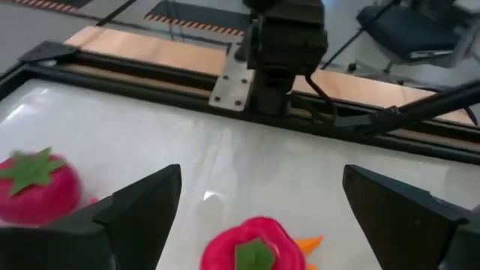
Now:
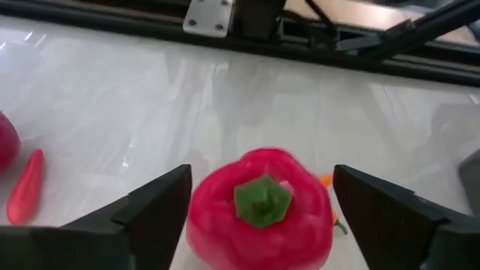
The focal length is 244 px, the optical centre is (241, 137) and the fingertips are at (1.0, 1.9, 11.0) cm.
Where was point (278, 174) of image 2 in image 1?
[268, 238]
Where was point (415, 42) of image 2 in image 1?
[409, 121]
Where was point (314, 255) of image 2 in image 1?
out of view
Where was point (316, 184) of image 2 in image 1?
[295, 249]
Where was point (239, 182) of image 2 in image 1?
[239, 242]
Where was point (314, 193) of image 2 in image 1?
[293, 255]
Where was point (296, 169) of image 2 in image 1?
[281, 236]
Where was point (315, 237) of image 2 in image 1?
out of view
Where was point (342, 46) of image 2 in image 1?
[339, 123]
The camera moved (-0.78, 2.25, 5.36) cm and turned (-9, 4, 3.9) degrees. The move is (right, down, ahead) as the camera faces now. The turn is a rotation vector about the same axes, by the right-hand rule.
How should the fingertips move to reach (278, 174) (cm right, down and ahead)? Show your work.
Same point in image 1: (268, 238)
Lens distortion: small
Without the rotation = (268, 238) rotated by (9, -4, -3.9) degrees = (255, 194)
Disparity in x = 255 − 278 = -23 px
Pixels from centre = 255 − 241 = 14 px
Depth = (focal length × move right − pixels from centre × move ahead) / disparity = (244 × (-0.78) − 14 × 5.36) / (-23) = (-190.32 − 75.04) / (-23) = -265.36 / (-23) = 11.5 cm
Right of the camera = (x − centre x) × depth / focal length = (278 − 241) × 11.5 / 244 = 1.7 cm
Down from the camera = (y − centre y) × depth / focal length = (174 − 137) × 11.5 / 244 = 1.7 cm
From the fingertips = (right, down, depth) − fingertips = (1.7, 1.7, 11.5) − (1.0, 1.9, 11.0) = (0.7, -0.2, 0.5) cm
Would closing now pinch that exact spot? maybe
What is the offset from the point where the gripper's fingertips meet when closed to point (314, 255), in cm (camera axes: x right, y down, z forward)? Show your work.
Same point in image 1: out of view, so can't triangulate
Estimated depth ≈ 10.0 cm
Right of the camera = (x − centre x) × depth / focal length = (314 − 241) × 10.0 / 244 = 3.0 cm
Down from the camera = (y − centre y) × depth / focal length = (255 − 137) × 10.0 / 244 = 4.8 cm
From the fingertips = (right, down, depth) − fingertips = (3.0, 4.8, 10.0) − (1.0, 1.9, 11.0) = (2.0, 2.9, -1.0) cm
Would closing now pinch that exact spot? no
